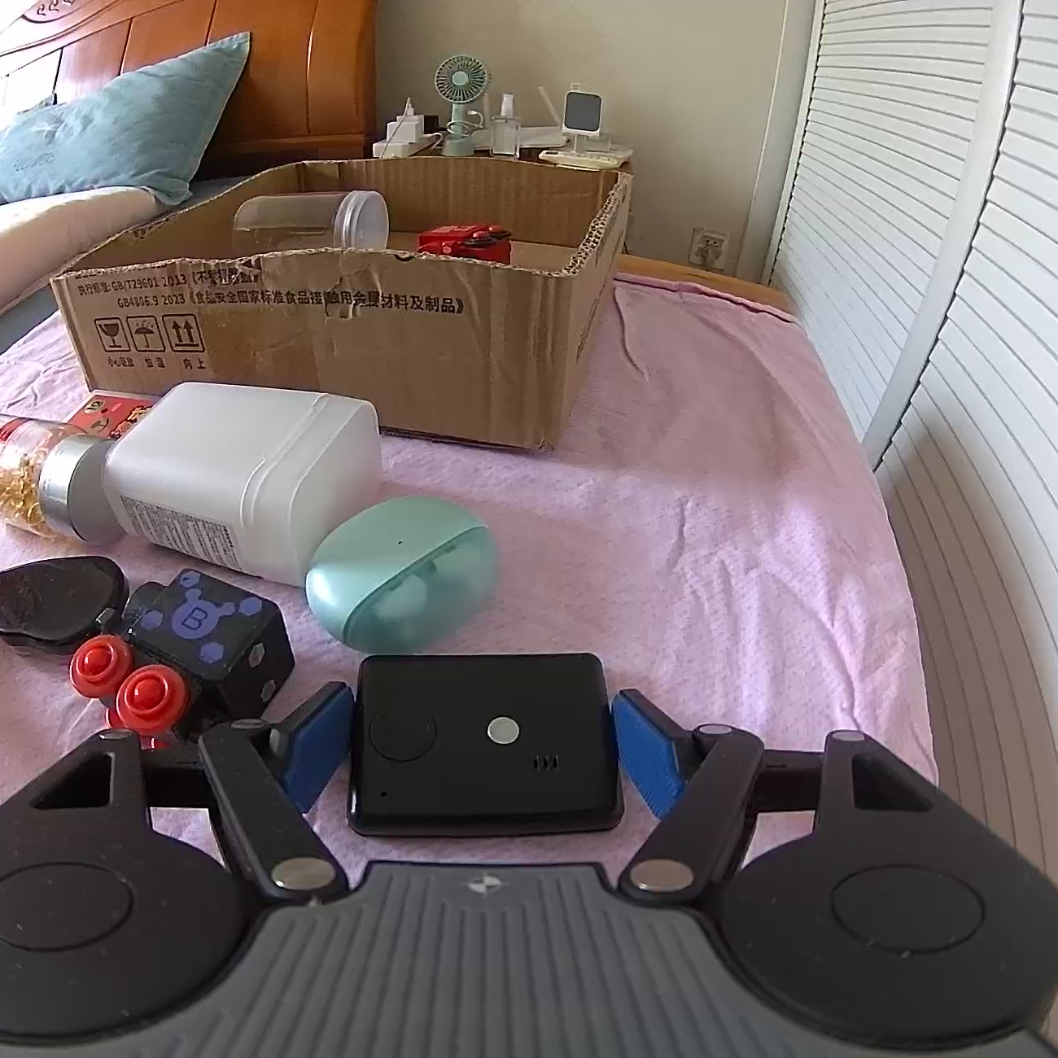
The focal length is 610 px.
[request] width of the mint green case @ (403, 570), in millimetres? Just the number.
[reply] 57
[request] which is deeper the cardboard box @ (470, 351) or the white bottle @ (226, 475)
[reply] cardboard box
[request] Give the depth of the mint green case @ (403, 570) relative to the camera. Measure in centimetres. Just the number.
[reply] 16.7
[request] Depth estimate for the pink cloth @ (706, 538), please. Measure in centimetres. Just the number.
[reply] 20.8
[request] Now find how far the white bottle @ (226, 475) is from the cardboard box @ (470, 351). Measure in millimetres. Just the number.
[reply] 93
